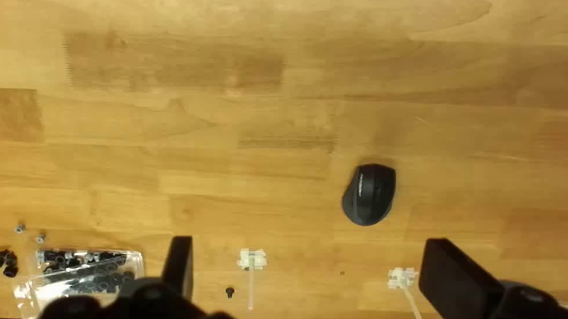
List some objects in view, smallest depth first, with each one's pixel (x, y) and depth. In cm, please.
black computer mouse: [367, 199]; 60.4 cm
black plastic part: [102, 283]; 72.3 cm

